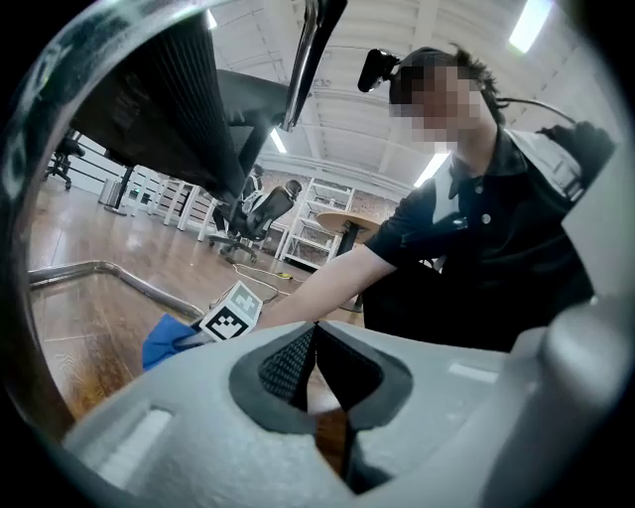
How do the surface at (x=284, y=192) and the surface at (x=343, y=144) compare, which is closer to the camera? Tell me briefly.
Should be the surface at (x=284, y=192).

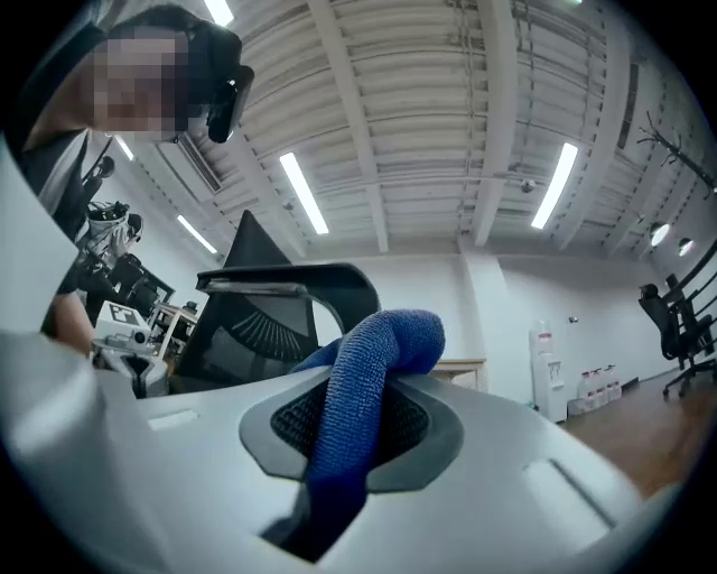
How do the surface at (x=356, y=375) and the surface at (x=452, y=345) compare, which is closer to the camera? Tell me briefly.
Should be the surface at (x=356, y=375).

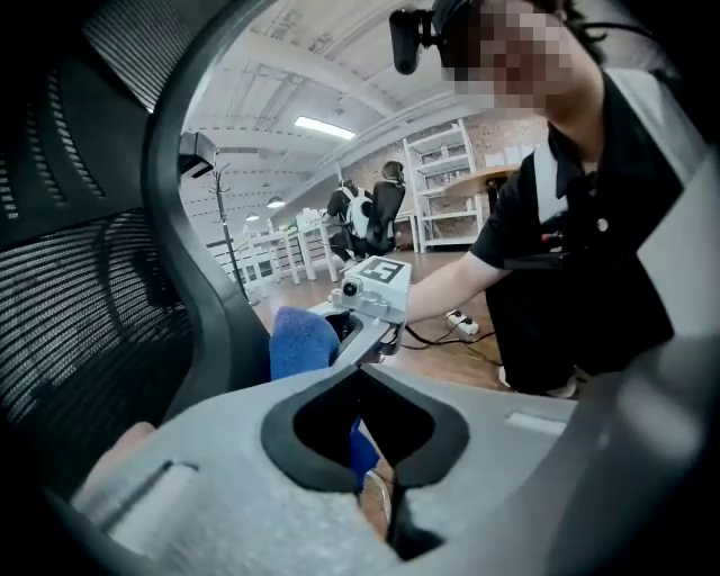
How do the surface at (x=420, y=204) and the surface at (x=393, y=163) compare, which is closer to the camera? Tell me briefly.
Should be the surface at (x=393, y=163).

